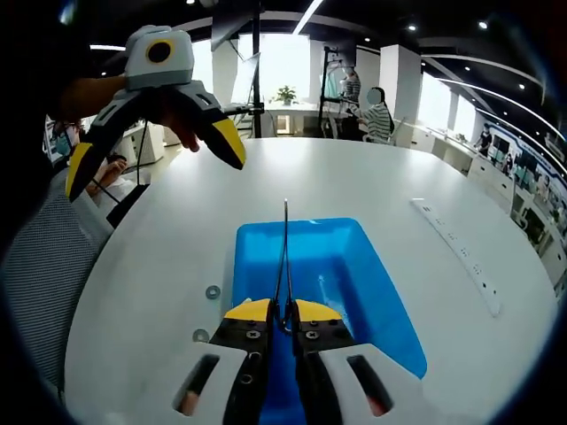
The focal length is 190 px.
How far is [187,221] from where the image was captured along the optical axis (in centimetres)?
25.8

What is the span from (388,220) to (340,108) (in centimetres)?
195.9

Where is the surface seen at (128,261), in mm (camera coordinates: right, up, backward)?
(-216, -62, -185)

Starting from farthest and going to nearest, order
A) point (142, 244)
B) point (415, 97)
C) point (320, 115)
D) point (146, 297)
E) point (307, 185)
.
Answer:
point (415, 97), point (320, 115), point (307, 185), point (142, 244), point (146, 297)

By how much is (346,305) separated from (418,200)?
0.307m

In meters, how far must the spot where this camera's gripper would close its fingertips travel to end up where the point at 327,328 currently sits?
0.056

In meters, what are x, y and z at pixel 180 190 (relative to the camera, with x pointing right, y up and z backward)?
(-0.211, 0.052, -0.335)

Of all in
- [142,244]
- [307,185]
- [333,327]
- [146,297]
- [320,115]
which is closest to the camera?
[333,327]

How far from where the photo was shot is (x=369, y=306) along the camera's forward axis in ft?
0.462

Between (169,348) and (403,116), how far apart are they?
15.007ft

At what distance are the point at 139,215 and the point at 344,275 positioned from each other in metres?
0.344

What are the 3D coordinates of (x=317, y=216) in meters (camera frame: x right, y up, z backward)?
(0.049, 0.000, -0.278)

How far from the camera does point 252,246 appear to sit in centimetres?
18.4

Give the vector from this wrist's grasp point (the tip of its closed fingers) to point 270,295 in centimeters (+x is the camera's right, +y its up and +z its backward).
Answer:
(-1.8, -1.5, -4.6)

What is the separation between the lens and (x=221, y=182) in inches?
14.15

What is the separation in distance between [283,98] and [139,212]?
2992mm

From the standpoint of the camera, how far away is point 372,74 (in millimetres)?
2863

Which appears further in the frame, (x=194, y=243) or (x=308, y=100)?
(x=308, y=100)

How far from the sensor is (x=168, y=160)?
8.433 feet

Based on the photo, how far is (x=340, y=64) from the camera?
1255 mm

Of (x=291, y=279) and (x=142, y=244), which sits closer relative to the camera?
(x=291, y=279)

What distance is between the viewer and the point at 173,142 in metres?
3.296

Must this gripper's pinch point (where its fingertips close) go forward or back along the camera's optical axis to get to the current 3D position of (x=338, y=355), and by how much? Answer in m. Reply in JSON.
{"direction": "back", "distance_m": 0.074}

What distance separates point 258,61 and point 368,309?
84.5 centimetres

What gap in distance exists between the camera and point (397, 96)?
8.973 ft

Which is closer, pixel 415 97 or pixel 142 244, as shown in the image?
pixel 142 244

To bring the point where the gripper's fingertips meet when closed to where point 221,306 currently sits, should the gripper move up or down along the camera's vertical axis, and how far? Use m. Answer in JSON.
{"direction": "down", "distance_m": 0.025}
